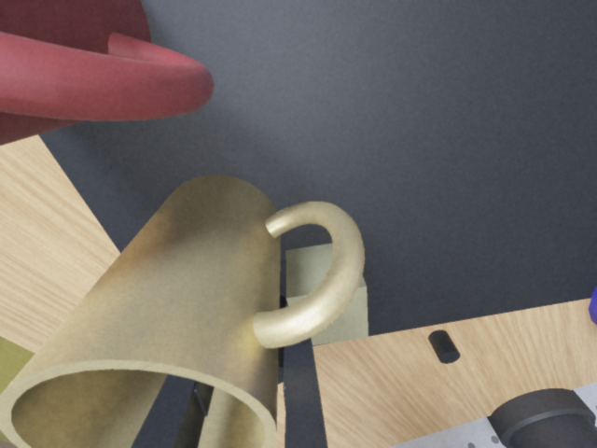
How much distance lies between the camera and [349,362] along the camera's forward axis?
230 millimetres

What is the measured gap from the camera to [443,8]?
0.354 feet

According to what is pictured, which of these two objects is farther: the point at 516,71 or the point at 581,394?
the point at 581,394

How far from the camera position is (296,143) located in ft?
0.43

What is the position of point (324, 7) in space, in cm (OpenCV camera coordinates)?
(1.0, -8.5, 10.6)

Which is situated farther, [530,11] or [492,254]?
[492,254]

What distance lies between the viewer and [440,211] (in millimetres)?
156

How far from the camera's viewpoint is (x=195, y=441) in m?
0.07

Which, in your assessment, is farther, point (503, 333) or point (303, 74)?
point (503, 333)

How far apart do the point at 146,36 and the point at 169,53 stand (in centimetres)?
3.3

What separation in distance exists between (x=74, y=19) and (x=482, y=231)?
7.97 inches

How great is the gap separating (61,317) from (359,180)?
0.22 meters

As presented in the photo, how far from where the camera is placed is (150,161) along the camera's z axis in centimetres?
13.4

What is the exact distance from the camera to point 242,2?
104 millimetres

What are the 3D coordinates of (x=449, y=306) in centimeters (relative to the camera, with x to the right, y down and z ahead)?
(11.0, 6.0, 19.8)

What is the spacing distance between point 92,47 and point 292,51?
7.0cm

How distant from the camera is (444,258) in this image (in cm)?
17.4
